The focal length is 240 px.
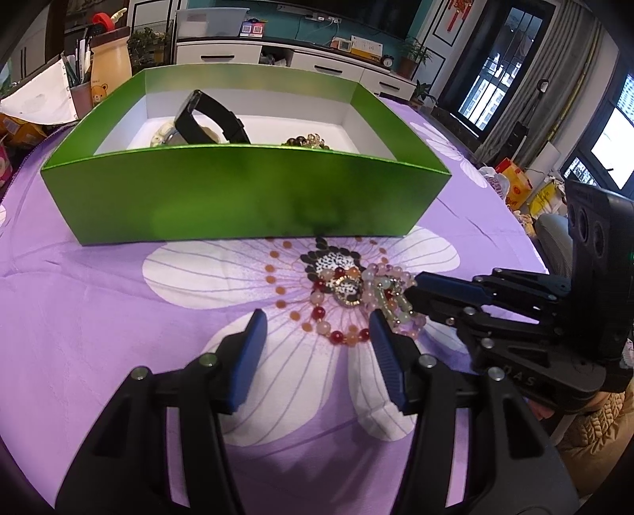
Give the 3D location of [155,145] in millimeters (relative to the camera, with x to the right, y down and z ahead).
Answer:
(-127, -84, 148)

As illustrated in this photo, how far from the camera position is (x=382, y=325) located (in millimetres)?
108

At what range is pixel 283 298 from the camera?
0.146 m

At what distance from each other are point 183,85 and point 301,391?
0.322m

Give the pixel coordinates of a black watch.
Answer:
(209, 118)

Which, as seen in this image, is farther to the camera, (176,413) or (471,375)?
(176,413)

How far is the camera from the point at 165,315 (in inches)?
4.59

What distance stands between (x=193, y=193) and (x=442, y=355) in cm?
19.4

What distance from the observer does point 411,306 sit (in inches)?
6.00

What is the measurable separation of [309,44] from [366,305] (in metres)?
1.985

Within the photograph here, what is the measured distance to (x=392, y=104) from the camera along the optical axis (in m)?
0.499

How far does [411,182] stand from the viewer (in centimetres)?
15.0

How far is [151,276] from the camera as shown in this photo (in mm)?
126

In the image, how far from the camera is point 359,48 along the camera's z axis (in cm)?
155.7

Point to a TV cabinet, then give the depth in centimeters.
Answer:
(277, 55), 136.4 centimeters

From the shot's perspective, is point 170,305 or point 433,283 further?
point 433,283

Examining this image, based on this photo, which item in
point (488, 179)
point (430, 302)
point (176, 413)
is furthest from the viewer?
point (488, 179)

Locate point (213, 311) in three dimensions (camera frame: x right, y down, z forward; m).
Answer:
(-0.059, 0.034, 0.128)

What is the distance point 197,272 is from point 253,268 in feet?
0.118

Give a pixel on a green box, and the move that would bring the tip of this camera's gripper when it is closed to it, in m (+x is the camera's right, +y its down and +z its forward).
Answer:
(246, 194), offset (-0.039, -0.067, -0.001)
